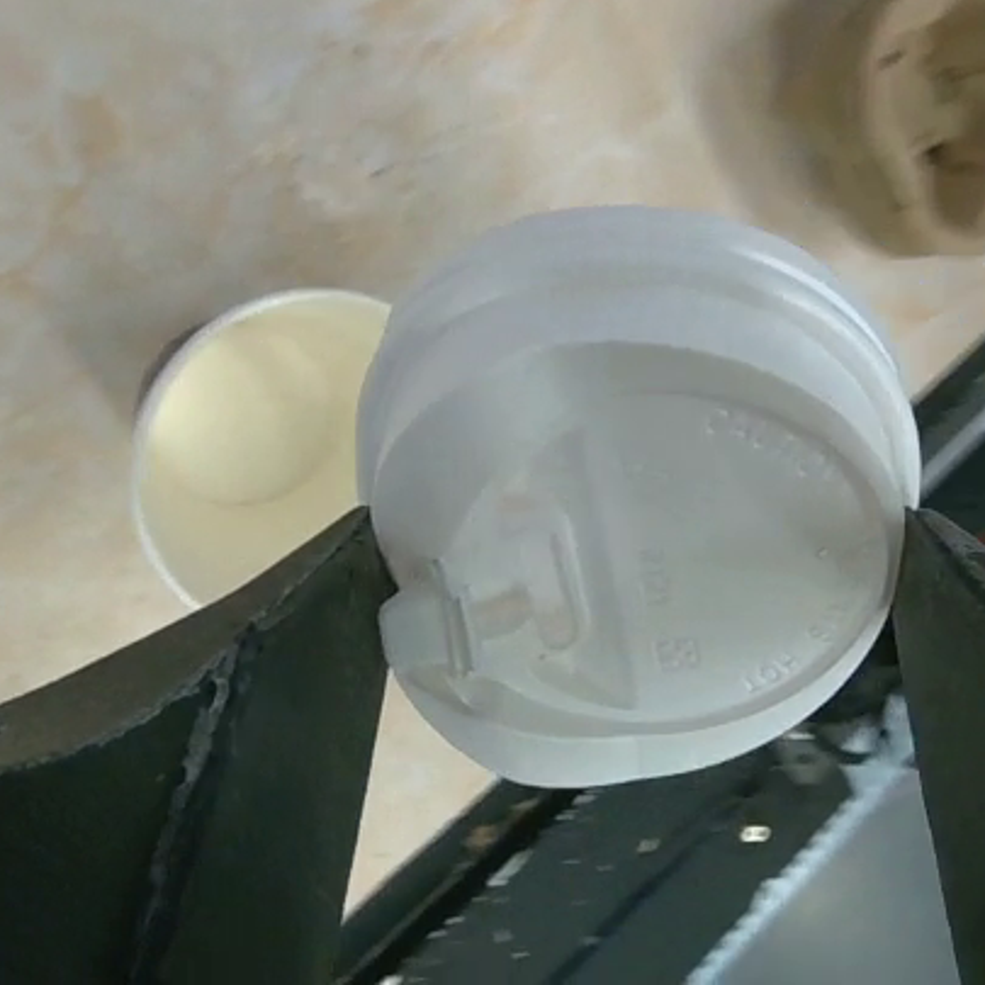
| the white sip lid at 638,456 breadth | 6.7 cm |
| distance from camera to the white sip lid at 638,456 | 12.0 cm |
